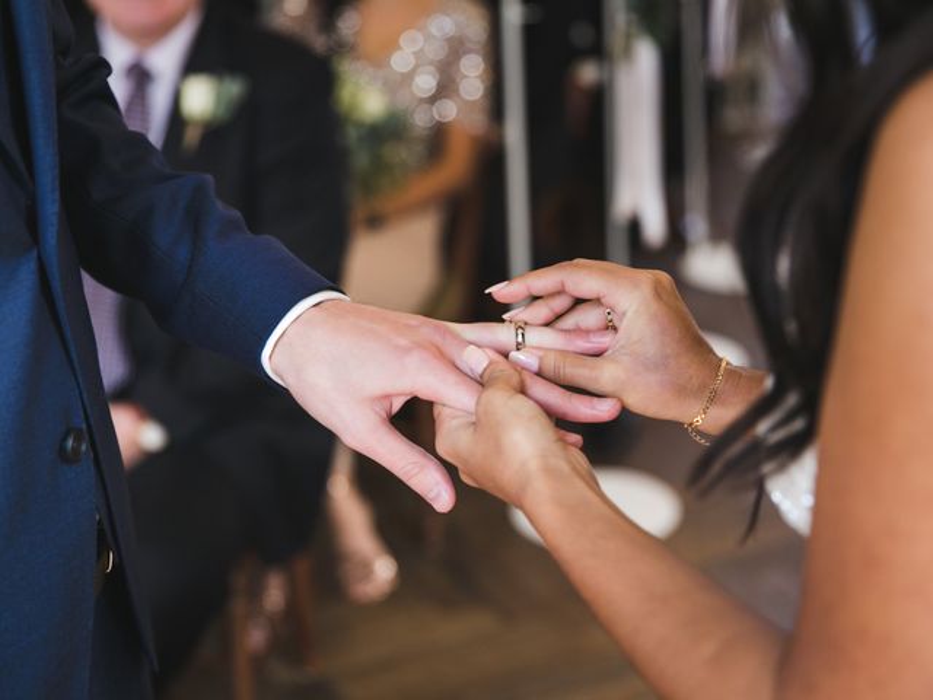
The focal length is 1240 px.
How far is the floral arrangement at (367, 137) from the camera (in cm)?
301.4
